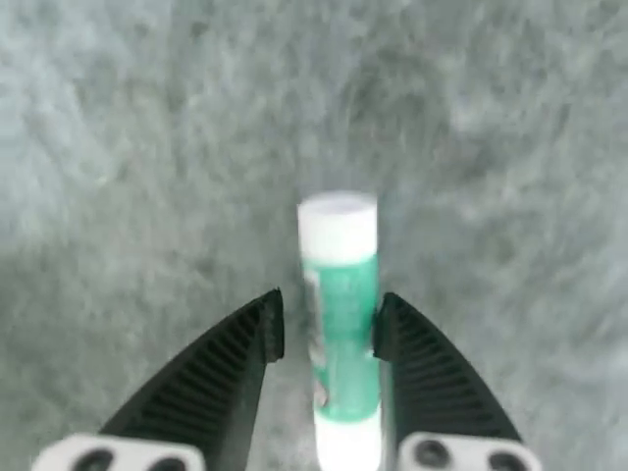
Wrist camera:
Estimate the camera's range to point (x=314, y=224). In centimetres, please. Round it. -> 12 centimetres
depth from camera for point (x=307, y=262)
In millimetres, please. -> 124 millimetres
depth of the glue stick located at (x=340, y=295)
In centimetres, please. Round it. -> 12 centimetres
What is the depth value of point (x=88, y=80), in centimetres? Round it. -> 12 centimetres
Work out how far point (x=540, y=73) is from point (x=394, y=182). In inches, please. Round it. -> 2 inches
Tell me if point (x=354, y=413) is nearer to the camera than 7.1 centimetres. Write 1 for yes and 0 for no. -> 0
